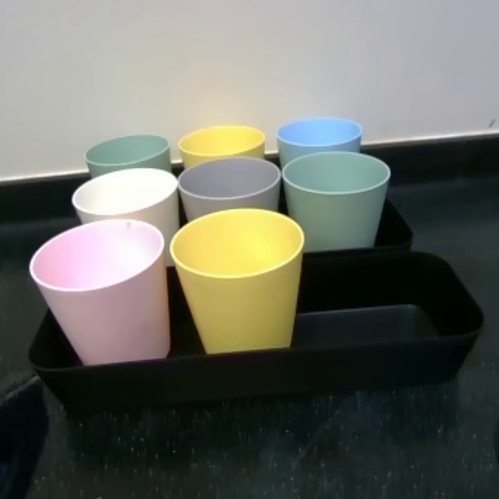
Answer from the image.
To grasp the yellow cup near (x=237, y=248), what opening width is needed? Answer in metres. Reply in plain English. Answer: That'd be about 0.064 m.
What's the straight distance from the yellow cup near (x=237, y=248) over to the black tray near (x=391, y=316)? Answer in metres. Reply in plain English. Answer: Looks like 0.120 m.
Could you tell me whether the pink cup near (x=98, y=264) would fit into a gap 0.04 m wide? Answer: No
